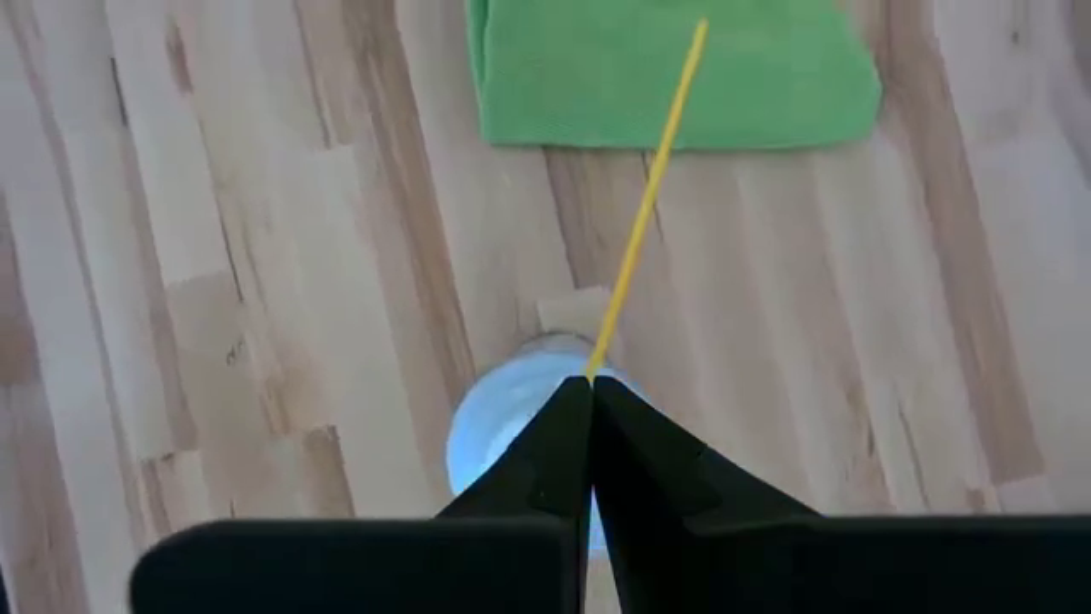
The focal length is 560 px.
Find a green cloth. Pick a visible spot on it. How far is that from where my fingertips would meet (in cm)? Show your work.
Where the fingertips would meet: at (596, 404), depth ≈ 10.9 cm
Green cloth: at (577, 58), depth ≈ 31.4 cm
Ahead = object depth - fingertip depth = 31.4 - 10.9 = 20.5 cm
Right of the fingertips ≈ 0.9 cm
Down from the fingertips ≈ -16.0 cm
Total distance = √(ahead² + right² + down²) = √(20.5² + 0.9² + (-16.0)²) = 26.0 cm
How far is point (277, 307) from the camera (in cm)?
33.9
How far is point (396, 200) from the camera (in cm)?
33.7
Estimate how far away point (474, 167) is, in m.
0.335
